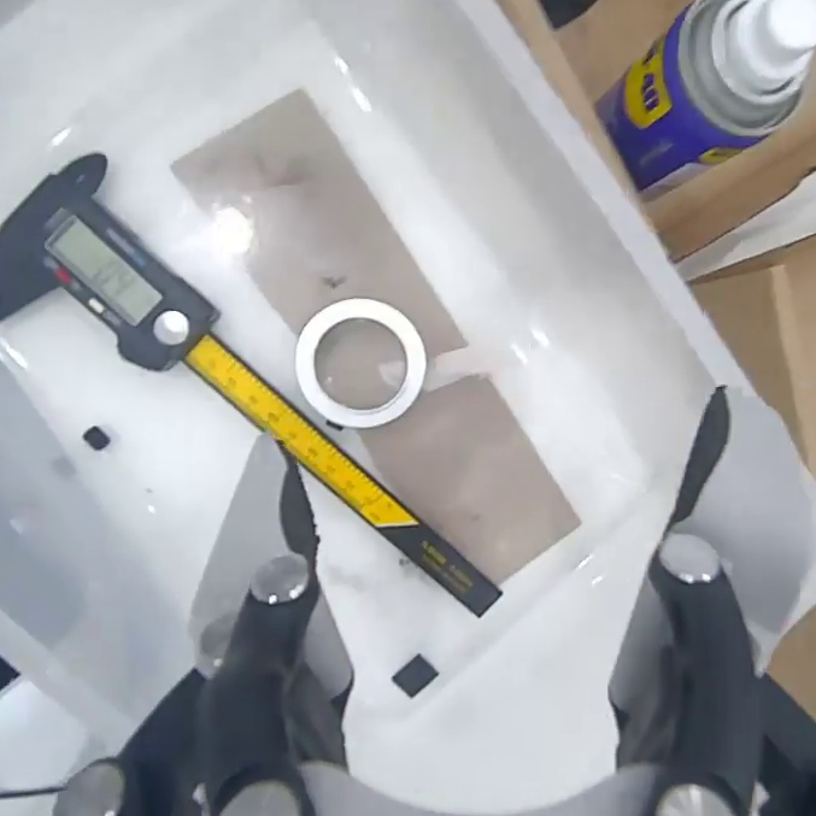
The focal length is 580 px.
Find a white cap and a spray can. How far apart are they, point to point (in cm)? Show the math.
White cap: pixel (773, 37), depth ≈ 14.0 cm
Spray can: pixel (724, 77), depth ≈ 15.3 cm
Difference in the image plane ≈ 0.8 cm
Depth difference = 15.3 - 14.0 = 1.3 cm
Straight-line distance = √(difference in the image plane² + depth difference²) = √(0.8² + 1.3²) = 1.5 cm
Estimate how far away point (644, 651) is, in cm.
8.2
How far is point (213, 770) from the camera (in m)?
0.064
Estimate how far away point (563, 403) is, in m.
0.258
